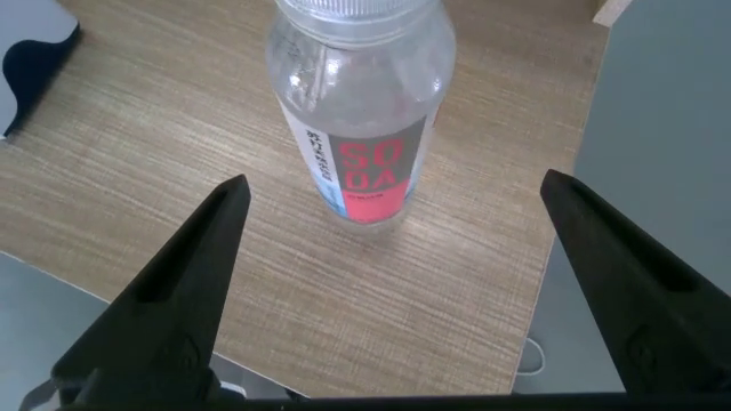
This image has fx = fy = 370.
Prompt: Compare the depth of the point at 444,223 and the point at 185,23; which is closer to the camera?
Response: The point at 444,223.

Prompt: What distance is the point at 120,135 from the camera at?
Response: 26.4 cm.

Prompt: Check whether the point at 255,340 lies at a greater depth than the point at 238,49.
Response: No.

Prompt: how far between the point at 120,135 and the point at 255,340
Response: 17.7 cm.

Prompt: Determine whether the point at 34,107 is positioned at a distance of less than 10 cm from the camera.
Response: No.

Prompt: Estimate depth: the point at 507,324.
Response: 21.7 cm.

